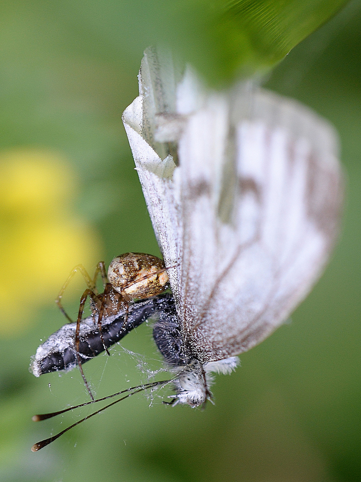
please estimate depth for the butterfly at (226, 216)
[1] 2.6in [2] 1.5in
[2] 1.5in
